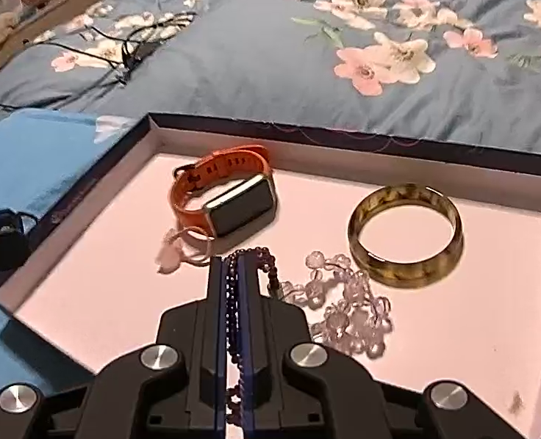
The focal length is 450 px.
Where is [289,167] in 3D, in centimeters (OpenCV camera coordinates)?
(1.2, -3.4, 29.6)

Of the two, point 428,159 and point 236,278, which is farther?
point 428,159

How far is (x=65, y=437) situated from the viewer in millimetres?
67

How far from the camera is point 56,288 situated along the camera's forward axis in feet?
0.872

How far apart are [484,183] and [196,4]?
0.956 meters

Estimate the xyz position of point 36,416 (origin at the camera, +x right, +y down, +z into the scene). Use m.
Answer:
(-0.037, 0.034, 0.063)

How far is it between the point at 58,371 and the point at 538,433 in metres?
0.234

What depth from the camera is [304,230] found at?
0.259 meters

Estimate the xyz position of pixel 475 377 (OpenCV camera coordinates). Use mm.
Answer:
(90, 71, 176)

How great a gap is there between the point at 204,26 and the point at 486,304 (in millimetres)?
540

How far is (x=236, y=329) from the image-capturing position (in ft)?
0.334

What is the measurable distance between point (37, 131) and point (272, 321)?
1.388 feet

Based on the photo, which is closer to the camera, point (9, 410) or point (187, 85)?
point (9, 410)

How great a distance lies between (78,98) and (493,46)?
2.143 ft

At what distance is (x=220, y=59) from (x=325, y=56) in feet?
0.431

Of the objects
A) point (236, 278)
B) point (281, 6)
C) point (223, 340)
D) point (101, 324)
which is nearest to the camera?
point (223, 340)

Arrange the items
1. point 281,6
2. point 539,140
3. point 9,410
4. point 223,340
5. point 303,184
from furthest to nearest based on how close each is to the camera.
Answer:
point 281,6
point 539,140
point 303,184
point 223,340
point 9,410

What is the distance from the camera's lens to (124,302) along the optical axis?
0.816ft

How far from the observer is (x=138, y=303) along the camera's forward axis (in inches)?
9.67

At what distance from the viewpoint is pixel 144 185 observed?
1.056ft

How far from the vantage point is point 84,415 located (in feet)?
0.214

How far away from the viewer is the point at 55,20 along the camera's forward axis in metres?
2.109

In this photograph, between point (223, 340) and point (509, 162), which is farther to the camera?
point (509, 162)
